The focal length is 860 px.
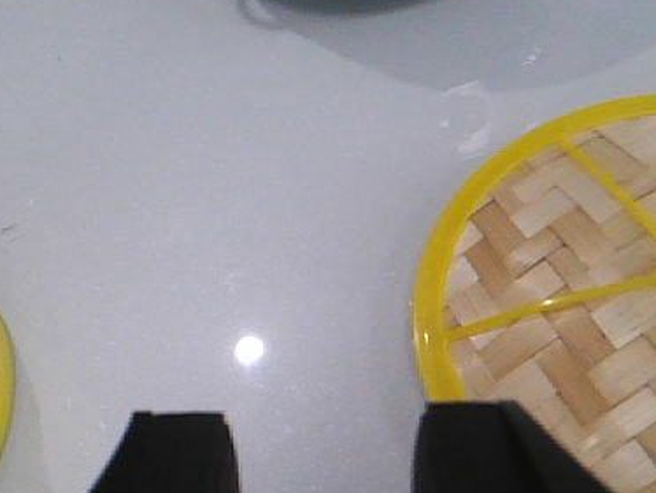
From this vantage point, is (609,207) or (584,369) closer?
(584,369)

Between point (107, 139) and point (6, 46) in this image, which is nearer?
point (107, 139)

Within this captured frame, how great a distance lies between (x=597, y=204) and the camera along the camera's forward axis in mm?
371

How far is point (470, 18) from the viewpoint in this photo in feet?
1.62

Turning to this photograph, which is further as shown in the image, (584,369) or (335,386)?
(335,386)

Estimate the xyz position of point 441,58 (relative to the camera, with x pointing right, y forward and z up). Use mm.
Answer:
(63, 483, 105)

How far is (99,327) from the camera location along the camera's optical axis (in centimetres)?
43.4

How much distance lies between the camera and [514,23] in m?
0.48

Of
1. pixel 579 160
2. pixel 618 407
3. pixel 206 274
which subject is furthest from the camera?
pixel 206 274

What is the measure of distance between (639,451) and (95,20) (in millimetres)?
434

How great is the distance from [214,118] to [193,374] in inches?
6.39

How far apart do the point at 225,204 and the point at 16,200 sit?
0.430 feet

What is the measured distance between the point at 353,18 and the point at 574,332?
0.845 feet

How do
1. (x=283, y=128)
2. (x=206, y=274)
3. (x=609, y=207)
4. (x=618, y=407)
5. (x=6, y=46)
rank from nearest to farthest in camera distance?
(x=618, y=407) → (x=609, y=207) → (x=206, y=274) → (x=283, y=128) → (x=6, y=46)

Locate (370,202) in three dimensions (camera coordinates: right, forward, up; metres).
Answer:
(0.022, 0.440, 0.022)

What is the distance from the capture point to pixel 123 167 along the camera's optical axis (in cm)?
49.2

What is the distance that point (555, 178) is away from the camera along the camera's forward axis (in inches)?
15.37

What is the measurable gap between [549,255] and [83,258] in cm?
24.4

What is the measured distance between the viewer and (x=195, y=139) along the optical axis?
0.49 metres

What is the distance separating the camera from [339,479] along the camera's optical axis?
0.36m

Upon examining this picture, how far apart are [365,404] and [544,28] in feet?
0.77

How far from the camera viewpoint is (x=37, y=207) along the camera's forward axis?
49.0 centimetres

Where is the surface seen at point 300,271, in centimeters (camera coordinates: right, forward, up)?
(-1.3, 42.6, -1.2)
